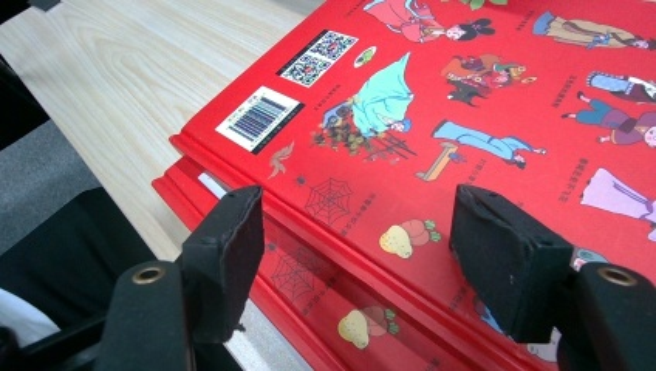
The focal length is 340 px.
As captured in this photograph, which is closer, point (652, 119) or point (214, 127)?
point (652, 119)

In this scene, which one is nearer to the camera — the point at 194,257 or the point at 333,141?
the point at 194,257

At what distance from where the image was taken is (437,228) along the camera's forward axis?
0.367 ft

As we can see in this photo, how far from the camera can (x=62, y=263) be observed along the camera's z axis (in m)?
0.26

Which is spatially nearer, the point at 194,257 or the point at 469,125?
the point at 194,257

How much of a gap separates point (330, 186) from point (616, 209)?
0.09m

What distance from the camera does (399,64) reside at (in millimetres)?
159

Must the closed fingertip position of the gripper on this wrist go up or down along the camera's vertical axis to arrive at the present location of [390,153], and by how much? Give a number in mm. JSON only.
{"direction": "up", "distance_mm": 21}

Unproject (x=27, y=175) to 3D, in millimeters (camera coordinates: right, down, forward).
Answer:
(-1013, -34, 1126)

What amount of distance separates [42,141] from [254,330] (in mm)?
1475

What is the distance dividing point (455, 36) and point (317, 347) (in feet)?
0.50

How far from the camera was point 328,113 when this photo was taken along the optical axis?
152mm

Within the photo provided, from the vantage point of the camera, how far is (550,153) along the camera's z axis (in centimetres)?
11.7

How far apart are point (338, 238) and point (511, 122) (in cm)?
8.0

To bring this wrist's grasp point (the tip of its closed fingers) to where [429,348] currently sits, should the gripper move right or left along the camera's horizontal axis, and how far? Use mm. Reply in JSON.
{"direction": "right", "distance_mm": 22}

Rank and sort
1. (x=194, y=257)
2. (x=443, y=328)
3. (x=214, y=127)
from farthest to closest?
(x=214, y=127)
(x=443, y=328)
(x=194, y=257)

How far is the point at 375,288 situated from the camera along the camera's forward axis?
0.11 m

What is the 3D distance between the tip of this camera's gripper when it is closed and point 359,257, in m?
0.02

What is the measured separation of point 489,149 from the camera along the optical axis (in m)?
0.12

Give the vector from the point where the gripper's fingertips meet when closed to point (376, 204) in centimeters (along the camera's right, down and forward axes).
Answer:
(0.9, -0.1, 0.9)

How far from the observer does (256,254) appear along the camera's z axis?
84mm

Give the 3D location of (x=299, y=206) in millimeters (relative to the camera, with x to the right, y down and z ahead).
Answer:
(-10, 8, 129)

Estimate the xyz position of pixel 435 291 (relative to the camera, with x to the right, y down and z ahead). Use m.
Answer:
(0.033, 0.032, 0.102)

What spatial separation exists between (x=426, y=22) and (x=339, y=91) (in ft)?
0.21

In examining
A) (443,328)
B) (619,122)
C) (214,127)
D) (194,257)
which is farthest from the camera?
(214,127)

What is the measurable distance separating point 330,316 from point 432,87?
10.4 centimetres

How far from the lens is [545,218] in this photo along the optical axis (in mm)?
106
